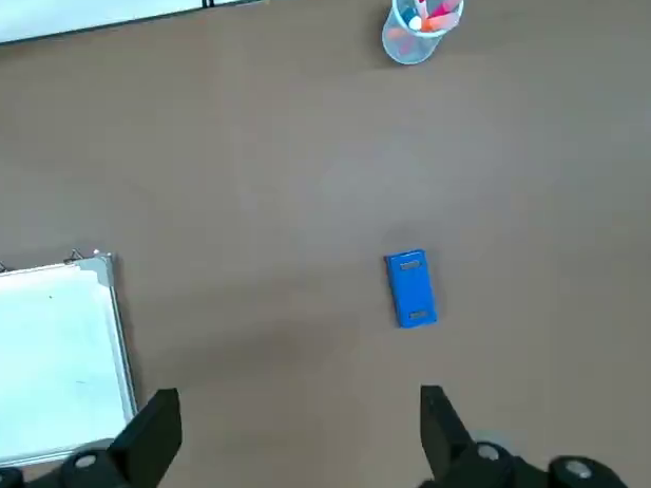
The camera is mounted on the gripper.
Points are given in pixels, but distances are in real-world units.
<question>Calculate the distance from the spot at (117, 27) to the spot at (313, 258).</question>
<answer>approx 445 millimeters</answer>
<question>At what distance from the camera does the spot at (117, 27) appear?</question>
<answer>About 598 millimeters from the camera.</answer>
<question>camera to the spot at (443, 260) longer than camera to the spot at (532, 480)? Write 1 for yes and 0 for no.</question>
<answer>1</answer>
